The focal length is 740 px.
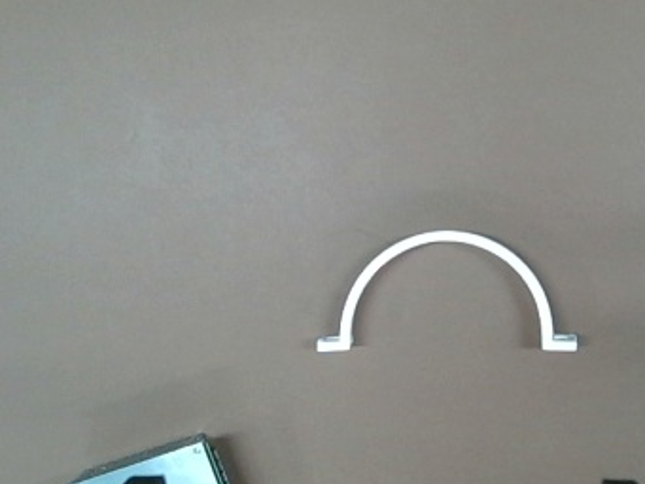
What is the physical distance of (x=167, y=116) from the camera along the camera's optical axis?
0.603 meters

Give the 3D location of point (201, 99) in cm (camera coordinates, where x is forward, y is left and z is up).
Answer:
(59.7, 9.3, 11.3)

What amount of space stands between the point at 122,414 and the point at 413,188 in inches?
11.94

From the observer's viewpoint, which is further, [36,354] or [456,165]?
[36,354]

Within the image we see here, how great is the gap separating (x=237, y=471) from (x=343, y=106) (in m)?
0.308

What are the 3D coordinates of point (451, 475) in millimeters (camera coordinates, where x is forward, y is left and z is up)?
(581, -104, -188)

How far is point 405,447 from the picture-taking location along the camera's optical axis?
0.586 m

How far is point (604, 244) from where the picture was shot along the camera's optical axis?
1.785 feet

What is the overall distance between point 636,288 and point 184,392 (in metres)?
0.372

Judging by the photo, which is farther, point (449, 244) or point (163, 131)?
point (163, 131)

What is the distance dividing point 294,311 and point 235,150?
13.5 cm

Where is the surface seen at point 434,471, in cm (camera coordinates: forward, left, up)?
(58.3, -9.0, -18.5)

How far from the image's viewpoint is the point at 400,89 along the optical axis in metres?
0.566

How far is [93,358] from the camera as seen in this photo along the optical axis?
0.630 m

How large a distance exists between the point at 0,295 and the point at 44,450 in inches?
5.25

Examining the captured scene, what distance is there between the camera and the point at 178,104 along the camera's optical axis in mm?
601

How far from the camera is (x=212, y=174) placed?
0.600 meters

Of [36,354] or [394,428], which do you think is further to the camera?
[36,354]

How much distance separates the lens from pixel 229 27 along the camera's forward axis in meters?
0.589

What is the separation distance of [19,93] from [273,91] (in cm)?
20.6

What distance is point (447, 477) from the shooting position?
58.2cm
